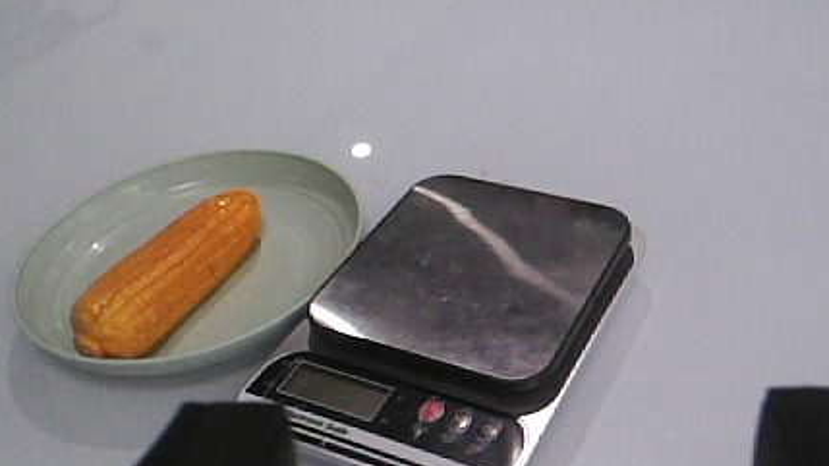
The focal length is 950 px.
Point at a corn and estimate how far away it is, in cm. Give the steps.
Position in the image: (149, 292)
Edges: (85, 352), (251, 193)
Apparent size = √((251 - 85)² + (352 - 193)²) = 230 px
Real size ≈ 13.0 cm
Distance from the camera = focal length × real size / apparent size = 950 × 13.0 / 230 = 53.7 cm
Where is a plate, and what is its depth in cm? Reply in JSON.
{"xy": [312, 217], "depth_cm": 59.6}
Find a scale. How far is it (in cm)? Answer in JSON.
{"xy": [424, 372], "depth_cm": 45.0}
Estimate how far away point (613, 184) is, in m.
0.61
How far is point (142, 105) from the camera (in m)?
0.76
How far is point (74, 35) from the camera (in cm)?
88.8
